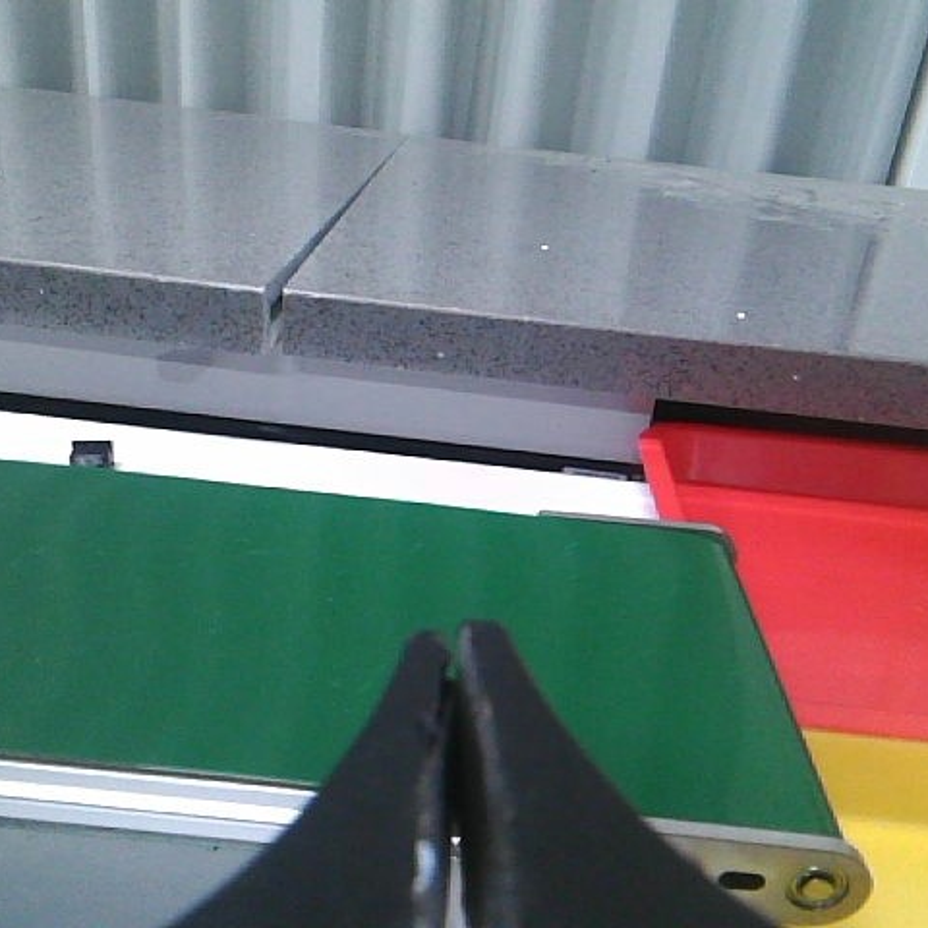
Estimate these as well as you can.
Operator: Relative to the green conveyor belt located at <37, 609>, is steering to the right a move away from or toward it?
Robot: away from
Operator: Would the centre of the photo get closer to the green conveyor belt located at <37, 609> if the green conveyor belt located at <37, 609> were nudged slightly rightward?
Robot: yes
